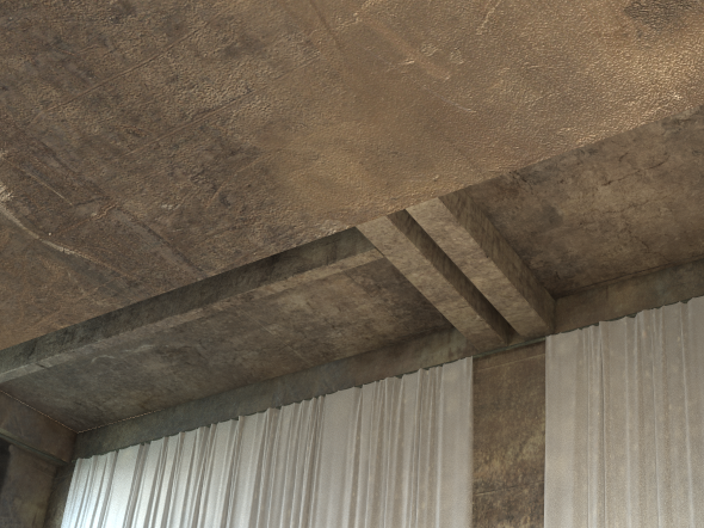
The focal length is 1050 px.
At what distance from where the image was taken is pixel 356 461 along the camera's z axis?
561 inches

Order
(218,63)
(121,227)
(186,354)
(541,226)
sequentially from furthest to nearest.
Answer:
(186,354)
(541,226)
(121,227)
(218,63)

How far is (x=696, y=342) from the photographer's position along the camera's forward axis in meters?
12.2

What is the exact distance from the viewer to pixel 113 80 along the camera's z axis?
12.4 feet

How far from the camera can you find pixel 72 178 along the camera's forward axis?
4.22 meters

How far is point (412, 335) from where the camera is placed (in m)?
15.0

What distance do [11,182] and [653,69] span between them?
2.44 m

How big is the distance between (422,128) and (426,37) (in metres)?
0.40

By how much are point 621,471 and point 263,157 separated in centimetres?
896

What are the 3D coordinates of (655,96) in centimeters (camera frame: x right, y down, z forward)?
(101, -55, 356)

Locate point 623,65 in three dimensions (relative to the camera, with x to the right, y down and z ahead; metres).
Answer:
(0.88, -0.63, 3.47)

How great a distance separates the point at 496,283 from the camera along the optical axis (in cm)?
1291

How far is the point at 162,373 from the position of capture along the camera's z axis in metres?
16.6

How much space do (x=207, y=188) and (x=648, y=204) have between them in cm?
908

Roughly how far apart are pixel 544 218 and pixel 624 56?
9.36 meters

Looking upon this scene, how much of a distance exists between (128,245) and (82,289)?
1.47 feet

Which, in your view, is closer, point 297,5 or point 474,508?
point 297,5

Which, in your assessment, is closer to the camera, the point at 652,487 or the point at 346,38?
the point at 346,38

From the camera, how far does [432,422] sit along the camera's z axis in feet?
45.4

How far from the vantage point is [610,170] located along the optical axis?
11911 mm

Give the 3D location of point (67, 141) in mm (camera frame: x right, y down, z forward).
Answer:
(-1030, -430, 4048)

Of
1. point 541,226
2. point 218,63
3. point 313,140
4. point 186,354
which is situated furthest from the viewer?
point 186,354
